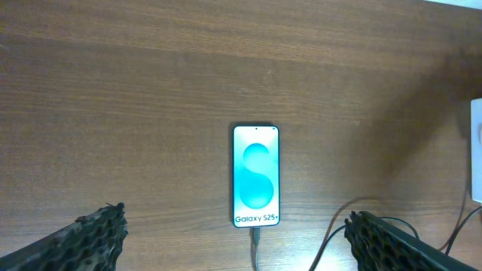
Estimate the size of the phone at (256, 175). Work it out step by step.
Real size ≈ 15.8 cm
Opposite edges: (256, 125), (256, 226)
Size in pixels = 226 − 125 = 101 px
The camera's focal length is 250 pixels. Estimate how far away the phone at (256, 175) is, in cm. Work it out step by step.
Distance = focal length × real size / size in pixels = 250 × 15.8 / 101 = 39.1 cm
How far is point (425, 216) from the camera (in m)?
0.462
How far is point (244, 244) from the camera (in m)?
0.387
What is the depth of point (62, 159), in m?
0.338
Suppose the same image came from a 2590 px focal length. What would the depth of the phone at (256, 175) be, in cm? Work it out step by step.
Distance = focal length × real size / size in pixels = 2590 × 15.8 / 101 = 405.2 cm
